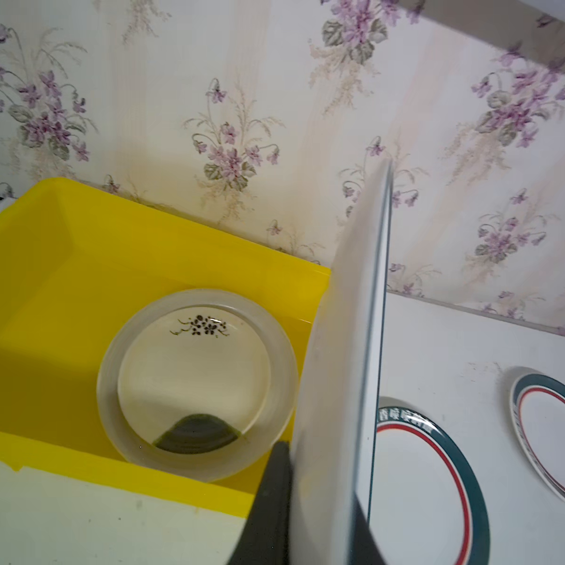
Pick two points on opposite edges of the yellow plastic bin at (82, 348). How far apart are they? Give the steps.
Physical span ≈ 25.4 cm
Opposite edges: (51, 472), (121, 198)
Apparent span = sqrt((121 - 51)^2 + (472 - 198)^2) = 283 px
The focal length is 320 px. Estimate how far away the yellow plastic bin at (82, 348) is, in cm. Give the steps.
Distance from the camera = focal length * physical span / apparent span = 320 * 25.4 / 283 = 28.7 cm
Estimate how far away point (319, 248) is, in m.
0.522
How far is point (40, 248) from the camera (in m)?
0.350
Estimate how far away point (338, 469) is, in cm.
6.0
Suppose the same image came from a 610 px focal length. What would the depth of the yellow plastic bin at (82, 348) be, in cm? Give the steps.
Distance from the camera = focal length * physical span / apparent span = 610 * 25.4 / 283 = 54.7 cm
